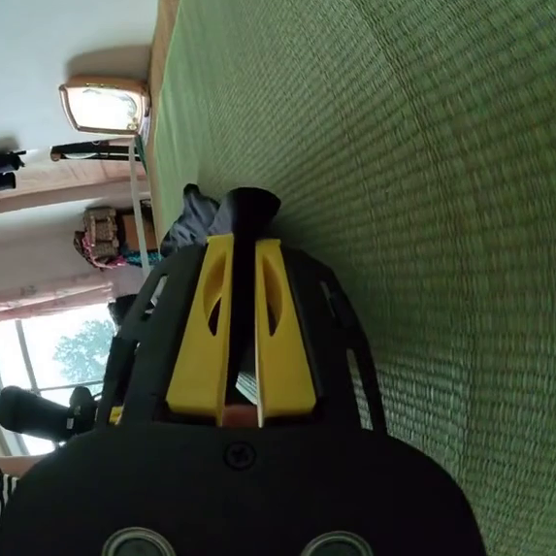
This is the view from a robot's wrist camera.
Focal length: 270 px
Input: Is the surface at (77, 44) set back farther from the camera than the surface at (11, 247)?
Output: No.
Input: What distance separates the surface at (11, 247) from the surface at (77, 44)? Roughly is fine. Use a full sentence.
Output: The straight-line distance between the surface at (11, 247) and the surface at (77, 44) is 3.6 meters.
Input: what is distance between the surface at (128, 219) and the surface at (91, 296)
Roughly is fine. Use a full sentence.
Output: The distance of the surface at (128, 219) from the surface at (91, 296) is about 1.4 meters.
Input: which is nearer, the surface at (62, 251) or the surface at (51, 199)
Use a full sentence.
Output: Comparing the surface at (62, 251) and the surface at (51, 199), the smaller distance from the camera belongs to the surface at (51, 199).
Input: Work out how far the surface at (68, 274) is from the camera's viewpoint. Roughly is fine. Use a full sentence.
Output: The depth of the surface at (68, 274) is 3.1 meters.
Input: Can you tell how far the surface at (128, 219) is from the camera? Roughly is fine. Use a full sentence.
Output: The scene depth at the surface at (128, 219) is 2.9 meters.
Input: The surface at (91, 296) — depth? Roughly is fine. Use a full sentence.
Output: The distance between the lens and the surface at (91, 296) is 3.3 meters.
